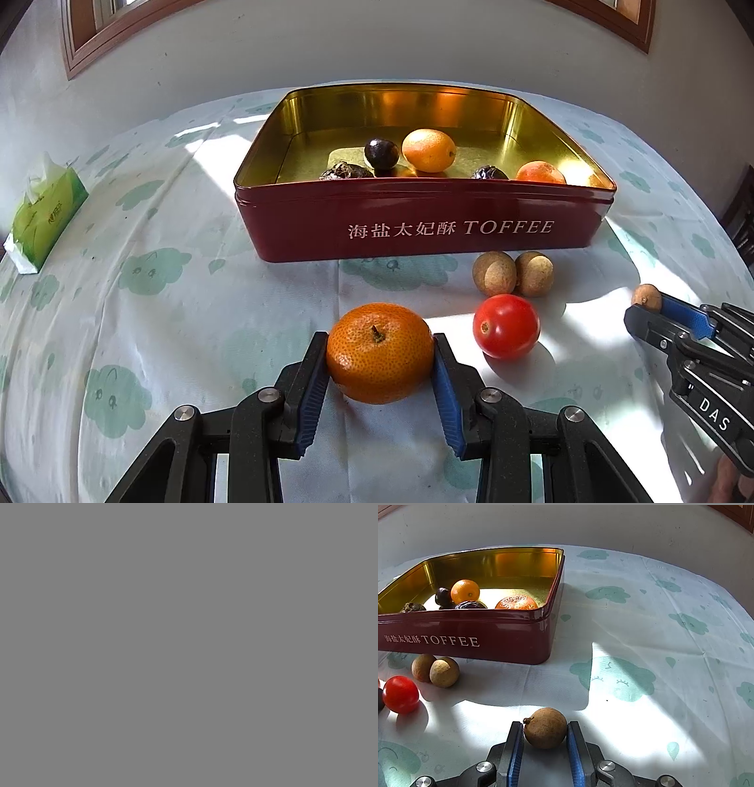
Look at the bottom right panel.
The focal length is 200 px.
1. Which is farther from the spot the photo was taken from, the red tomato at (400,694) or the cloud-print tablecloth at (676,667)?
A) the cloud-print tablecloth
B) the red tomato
A)
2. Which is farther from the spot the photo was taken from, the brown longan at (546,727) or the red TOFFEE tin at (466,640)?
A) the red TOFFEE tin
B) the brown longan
A)
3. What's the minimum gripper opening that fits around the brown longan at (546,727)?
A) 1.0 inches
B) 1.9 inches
A)
